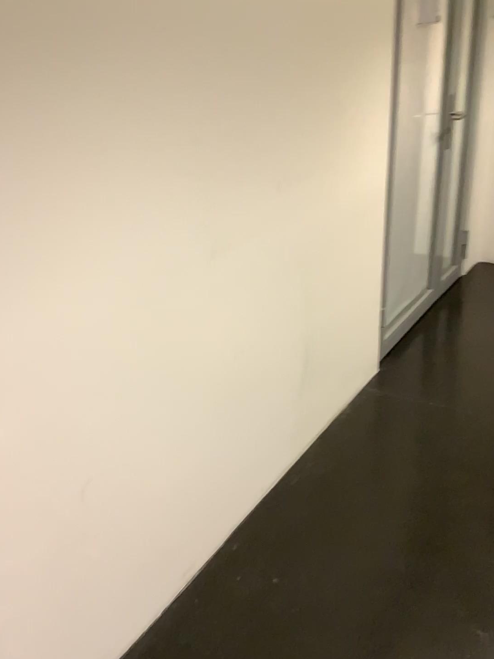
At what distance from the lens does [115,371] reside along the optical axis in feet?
5.69

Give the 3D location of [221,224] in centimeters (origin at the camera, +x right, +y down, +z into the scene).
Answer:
(-7, -30, 205)

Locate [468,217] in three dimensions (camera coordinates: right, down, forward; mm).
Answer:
(1420, -720, 4706)

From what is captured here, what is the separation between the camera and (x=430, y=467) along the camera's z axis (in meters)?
2.72

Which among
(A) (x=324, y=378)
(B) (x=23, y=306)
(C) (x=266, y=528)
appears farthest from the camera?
(A) (x=324, y=378)

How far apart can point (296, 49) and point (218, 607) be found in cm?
169

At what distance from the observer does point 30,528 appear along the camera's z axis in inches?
61.0

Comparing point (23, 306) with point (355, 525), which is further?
point (355, 525)

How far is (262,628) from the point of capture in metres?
2.03

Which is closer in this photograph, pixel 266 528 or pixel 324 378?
pixel 266 528

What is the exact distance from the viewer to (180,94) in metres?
1.77

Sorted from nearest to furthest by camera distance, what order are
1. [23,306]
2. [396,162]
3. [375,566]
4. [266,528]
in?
[23,306], [375,566], [266,528], [396,162]

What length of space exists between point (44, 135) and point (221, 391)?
105 centimetres

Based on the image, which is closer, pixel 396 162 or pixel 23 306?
pixel 23 306

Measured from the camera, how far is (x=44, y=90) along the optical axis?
137 cm

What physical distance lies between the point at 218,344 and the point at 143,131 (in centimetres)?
71

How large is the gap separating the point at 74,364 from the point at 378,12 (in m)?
2.01

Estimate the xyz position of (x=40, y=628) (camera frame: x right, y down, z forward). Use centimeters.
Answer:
(-46, 67, 164)

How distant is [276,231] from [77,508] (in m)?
1.11

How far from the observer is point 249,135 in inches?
82.4

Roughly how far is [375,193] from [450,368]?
929 millimetres

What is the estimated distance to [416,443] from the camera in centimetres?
288

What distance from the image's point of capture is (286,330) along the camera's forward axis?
2559 mm
